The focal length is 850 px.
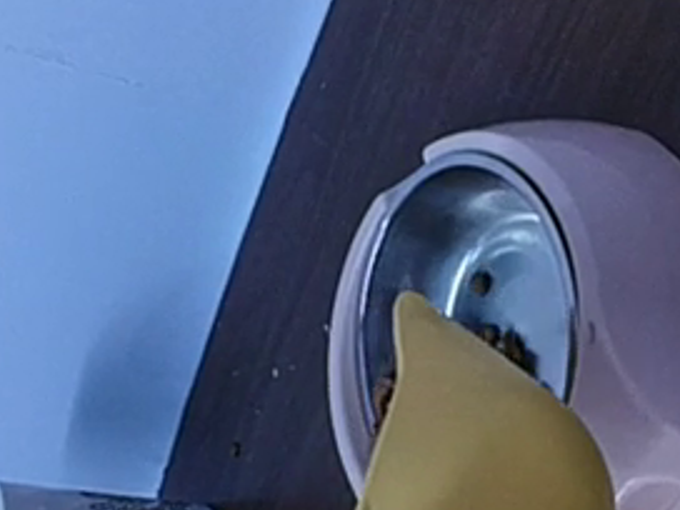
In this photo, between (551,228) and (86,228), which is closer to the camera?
(551,228)

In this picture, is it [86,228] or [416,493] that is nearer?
[416,493]

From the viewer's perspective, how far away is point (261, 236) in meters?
0.511

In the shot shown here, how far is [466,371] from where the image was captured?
5.76 inches

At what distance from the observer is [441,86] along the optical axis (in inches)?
14.79

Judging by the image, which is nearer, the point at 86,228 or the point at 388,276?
the point at 388,276

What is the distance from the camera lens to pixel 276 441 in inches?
18.06

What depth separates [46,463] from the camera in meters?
0.600

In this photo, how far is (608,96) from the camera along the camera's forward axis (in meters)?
0.285

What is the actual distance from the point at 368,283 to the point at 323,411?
13.1 cm

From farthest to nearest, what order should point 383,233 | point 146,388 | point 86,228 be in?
point 146,388, point 86,228, point 383,233

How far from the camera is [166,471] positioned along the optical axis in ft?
1.980

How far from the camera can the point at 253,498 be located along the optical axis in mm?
475

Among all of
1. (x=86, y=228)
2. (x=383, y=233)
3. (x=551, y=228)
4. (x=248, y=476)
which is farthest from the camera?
(x=86, y=228)

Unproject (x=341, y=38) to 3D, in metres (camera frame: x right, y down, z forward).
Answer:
(0.000, -0.120, 0.463)

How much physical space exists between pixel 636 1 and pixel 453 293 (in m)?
0.126

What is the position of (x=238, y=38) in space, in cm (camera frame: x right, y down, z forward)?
(-6.2, -13.2, 50.5)

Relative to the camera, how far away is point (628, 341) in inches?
8.03

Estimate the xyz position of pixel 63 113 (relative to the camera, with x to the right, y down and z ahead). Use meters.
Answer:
(-0.165, -0.086, 0.487)

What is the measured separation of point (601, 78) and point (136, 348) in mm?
397

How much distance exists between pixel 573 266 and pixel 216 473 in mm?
361

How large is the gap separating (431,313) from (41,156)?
0.386 m

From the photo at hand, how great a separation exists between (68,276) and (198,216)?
0.094 m
